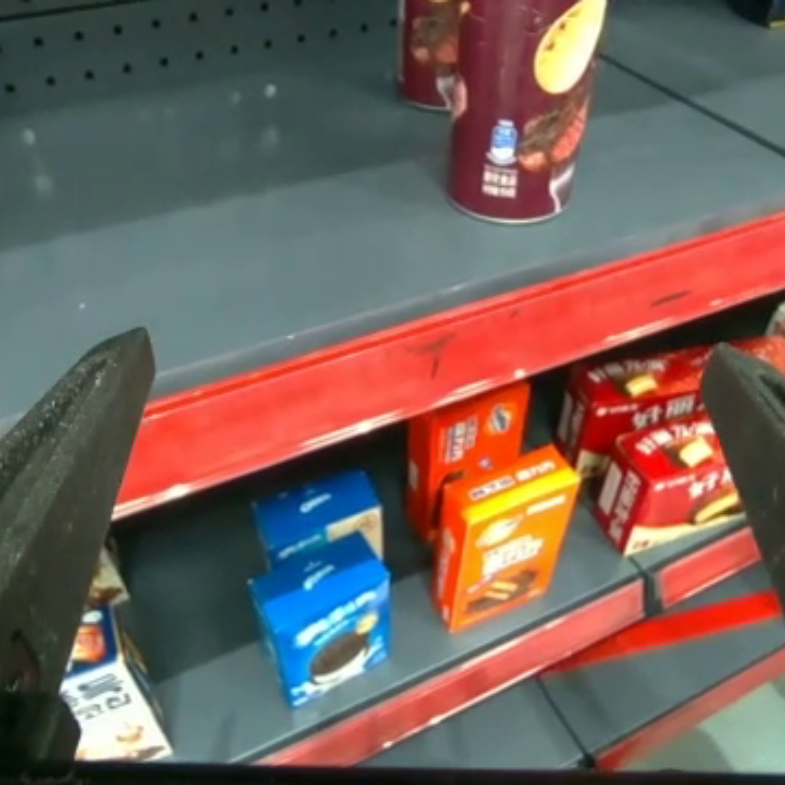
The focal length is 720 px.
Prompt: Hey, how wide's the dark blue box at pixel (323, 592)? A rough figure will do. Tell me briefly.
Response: I'd estimate 0.10 metres.

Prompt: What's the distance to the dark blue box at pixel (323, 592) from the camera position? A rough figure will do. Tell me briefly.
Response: About 0.53 metres from the camera.

